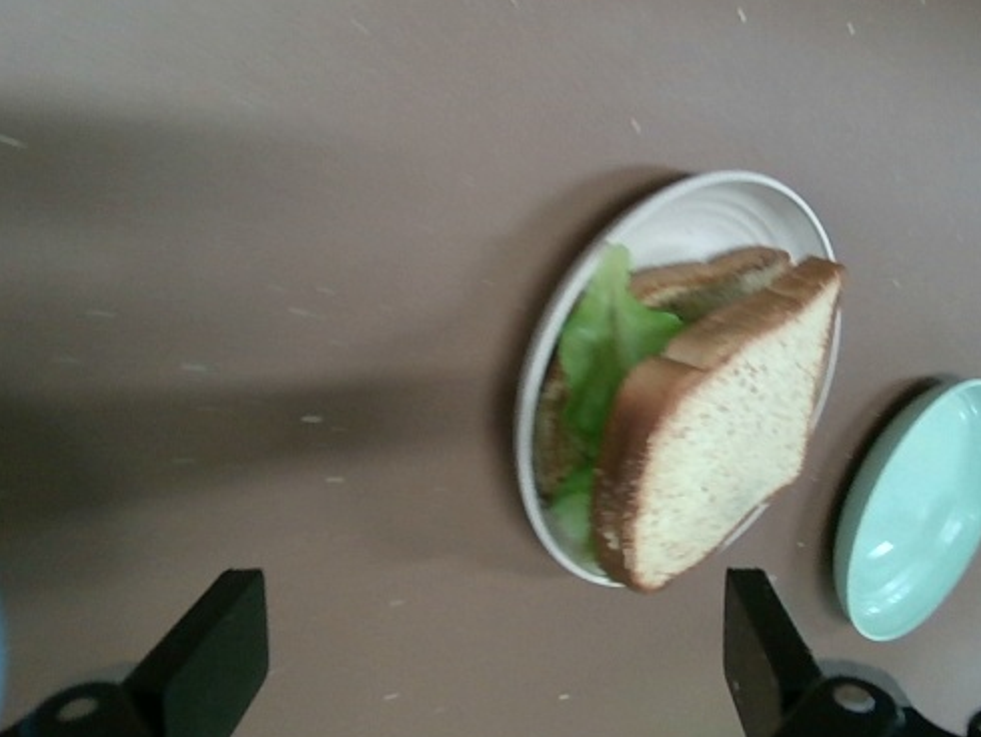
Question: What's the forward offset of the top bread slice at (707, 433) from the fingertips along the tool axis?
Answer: 12.9 centimeters

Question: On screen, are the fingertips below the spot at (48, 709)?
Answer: No

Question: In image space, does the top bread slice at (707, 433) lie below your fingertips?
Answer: No

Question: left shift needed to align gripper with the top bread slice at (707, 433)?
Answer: No

